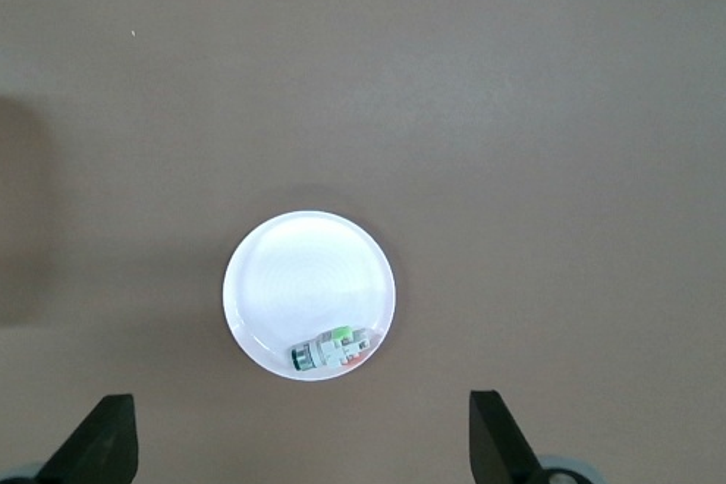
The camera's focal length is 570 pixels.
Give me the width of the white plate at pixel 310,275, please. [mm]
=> 183 millimeters
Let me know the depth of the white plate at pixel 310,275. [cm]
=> 62.0 centimeters
